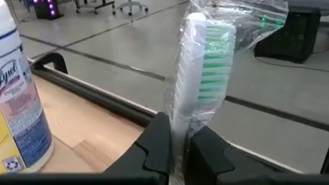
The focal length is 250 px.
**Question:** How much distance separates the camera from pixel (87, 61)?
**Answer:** 284.8 cm

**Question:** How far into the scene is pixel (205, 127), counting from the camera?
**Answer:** 8.9 cm

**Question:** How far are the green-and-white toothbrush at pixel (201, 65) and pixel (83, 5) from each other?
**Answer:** 545.9 cm

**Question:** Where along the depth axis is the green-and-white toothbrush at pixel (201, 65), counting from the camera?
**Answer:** 7.5 cm

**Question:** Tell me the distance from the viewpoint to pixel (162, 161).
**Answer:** 6.6 cm

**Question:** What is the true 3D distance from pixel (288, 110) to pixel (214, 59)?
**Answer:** 202.6 cm

